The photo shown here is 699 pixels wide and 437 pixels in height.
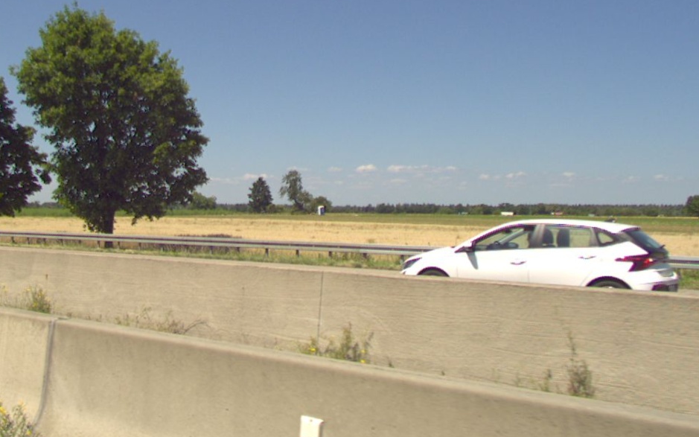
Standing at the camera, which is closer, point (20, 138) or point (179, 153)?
point (179, 153)

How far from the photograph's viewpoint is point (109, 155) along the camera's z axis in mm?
33927

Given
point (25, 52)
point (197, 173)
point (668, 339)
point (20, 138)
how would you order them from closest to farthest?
point (668, 339) → point (25, 52) → point (197, 173) → point (20, 138)

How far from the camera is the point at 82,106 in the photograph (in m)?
33.0

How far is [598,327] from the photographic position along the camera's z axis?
4616 mm

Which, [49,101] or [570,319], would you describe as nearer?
[570,319]

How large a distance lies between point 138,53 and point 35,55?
5.05 metres

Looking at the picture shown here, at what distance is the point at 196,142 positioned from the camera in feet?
123

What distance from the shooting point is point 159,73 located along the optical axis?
1419 inches

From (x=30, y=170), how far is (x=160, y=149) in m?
15.0

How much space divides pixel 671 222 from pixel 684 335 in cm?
720

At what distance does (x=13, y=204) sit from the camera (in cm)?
4433

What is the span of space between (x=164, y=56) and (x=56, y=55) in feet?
18.6

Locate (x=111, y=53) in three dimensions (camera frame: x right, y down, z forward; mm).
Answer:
(-11040, -7437, 32991)

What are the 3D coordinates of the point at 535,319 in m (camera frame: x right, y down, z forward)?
(1.09, 0.59, 4.83)

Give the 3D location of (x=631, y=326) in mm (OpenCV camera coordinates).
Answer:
(1535, 582, 4559)

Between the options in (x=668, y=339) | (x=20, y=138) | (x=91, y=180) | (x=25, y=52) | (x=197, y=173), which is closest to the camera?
(x=668, y=339)

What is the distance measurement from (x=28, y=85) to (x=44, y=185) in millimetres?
10738

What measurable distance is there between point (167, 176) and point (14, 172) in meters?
15.6

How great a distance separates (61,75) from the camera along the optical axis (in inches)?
1298

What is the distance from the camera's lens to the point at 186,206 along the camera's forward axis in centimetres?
3650

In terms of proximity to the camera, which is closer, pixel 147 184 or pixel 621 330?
pixel 621 330

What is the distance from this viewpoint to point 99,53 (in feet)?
109
